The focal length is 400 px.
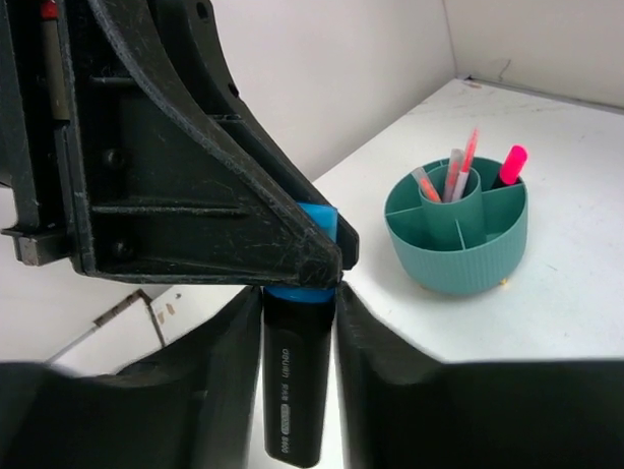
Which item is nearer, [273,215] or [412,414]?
[412,414]

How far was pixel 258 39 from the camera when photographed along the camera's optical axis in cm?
59.6

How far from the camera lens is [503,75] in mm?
728

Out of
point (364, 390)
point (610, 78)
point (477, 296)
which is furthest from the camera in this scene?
point (610, 78)

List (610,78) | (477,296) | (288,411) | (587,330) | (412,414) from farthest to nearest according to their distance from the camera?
(610,78)
(477,296)
(587,330)
(288,411)
(412,414)

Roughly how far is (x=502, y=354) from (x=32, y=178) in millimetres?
414

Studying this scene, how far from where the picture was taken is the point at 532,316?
0.412 metres

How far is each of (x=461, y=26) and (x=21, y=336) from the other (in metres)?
0.915

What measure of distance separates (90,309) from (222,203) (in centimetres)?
63.6

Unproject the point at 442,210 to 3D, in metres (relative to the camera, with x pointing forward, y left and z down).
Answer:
(0.409, -0.133, -0.025)

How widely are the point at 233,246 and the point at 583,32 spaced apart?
66.7 cm

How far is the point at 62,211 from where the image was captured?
0.430ft

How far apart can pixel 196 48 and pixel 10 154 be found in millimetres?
69

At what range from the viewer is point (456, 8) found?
2.368 ft

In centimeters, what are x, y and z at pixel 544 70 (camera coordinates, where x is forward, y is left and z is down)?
(65.6, -38.2, -26.9)

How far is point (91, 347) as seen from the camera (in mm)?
627

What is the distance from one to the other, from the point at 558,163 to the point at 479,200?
21.7 cm

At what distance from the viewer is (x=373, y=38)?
0.693m

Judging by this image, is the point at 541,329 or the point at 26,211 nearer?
the point at 26,211

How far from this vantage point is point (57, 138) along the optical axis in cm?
12.5

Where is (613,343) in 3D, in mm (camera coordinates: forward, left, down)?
(368, -281, 101)

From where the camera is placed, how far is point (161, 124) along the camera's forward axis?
0.409ft

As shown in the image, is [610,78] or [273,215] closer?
[273,215]
